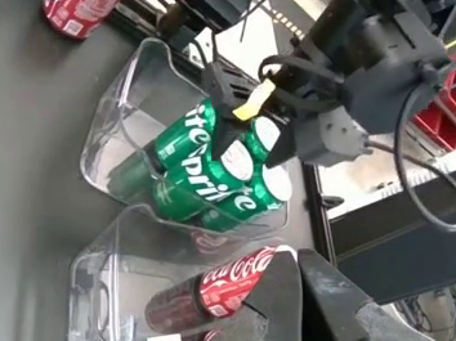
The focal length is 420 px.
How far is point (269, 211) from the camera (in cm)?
52.9
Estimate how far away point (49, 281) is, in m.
0.395
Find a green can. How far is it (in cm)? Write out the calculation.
Position in the image: (269, 191)
Edge pixels: (217, 231), (286, 172)
Span in pixels = sqrt((286 - 217)^2 + (231 - 172)^2) = 91 px
Actual span ≈ 11.7 cm
Distance = focal length * actual span / span in pixels = 420 * 11.7 / 91 = 54.0 cm
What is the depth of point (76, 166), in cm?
46.7
